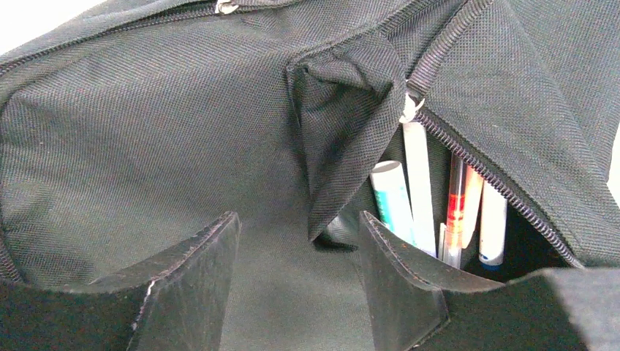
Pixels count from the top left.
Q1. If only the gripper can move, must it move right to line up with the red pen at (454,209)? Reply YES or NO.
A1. YES.

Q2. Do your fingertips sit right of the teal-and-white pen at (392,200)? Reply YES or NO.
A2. NO.

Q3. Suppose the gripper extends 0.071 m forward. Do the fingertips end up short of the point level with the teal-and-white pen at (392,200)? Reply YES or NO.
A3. NO.

